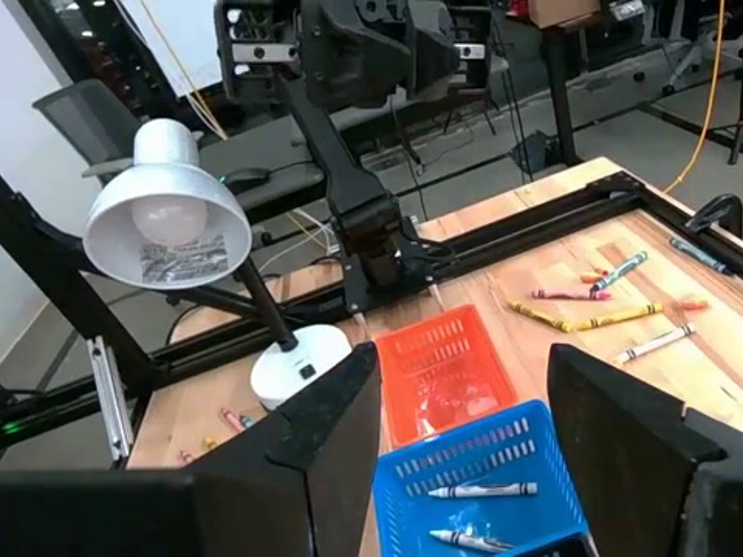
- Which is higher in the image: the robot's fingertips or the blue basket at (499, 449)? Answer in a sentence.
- The robot's fingertips are higher in the image.
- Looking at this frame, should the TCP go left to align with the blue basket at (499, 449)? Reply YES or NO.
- NO
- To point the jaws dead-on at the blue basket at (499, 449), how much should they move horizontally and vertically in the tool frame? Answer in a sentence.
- To line the gripper up with the blue basket at (499, 449) in its own frame, it should move 5.3 centimeters to the right and 23.1 centimeters down.
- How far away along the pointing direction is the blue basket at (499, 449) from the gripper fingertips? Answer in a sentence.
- The approach-axis offset between the TCP and the blue basket at (499, 449) is 25.4 centimeters.
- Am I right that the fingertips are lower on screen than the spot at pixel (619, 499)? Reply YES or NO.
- NO.
